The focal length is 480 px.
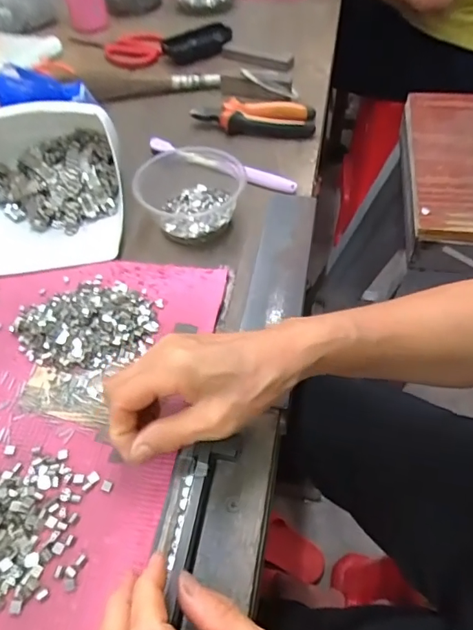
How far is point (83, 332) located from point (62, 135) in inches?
10.45

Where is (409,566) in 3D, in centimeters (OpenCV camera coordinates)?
(17.1, 24.8, 46.9)

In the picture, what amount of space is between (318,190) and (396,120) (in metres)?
0.354

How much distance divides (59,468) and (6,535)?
0.160 ft

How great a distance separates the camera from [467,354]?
0.322 meters

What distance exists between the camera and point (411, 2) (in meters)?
0.888

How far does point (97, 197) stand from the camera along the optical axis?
49.4cm

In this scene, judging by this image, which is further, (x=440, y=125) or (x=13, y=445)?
(x=440, y=125)

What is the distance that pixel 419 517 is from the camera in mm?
430

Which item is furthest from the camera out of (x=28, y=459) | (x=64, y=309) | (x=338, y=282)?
(x=338, y=282)

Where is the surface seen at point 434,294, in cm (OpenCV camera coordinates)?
(14.3, -1.5, 34.4)

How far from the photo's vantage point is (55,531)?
0.303 m

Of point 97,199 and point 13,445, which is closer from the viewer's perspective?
point 13,445

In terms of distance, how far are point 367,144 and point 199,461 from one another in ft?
3.901

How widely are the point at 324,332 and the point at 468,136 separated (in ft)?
1.577

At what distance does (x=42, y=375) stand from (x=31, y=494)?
9.5cm

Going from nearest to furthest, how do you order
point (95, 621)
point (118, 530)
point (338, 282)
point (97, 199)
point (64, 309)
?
point (95, 621) < point (118, 530) < point (64, 309) < point (97, 199) < point (338, 282)

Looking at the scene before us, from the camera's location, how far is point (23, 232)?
48.8cm

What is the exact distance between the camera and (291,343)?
29.5 cm

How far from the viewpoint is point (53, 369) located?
379 millimetres

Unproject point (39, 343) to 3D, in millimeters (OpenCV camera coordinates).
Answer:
(-162, 24, 390)

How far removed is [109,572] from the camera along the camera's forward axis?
0.951 ft

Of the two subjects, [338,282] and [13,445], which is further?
[338,282]
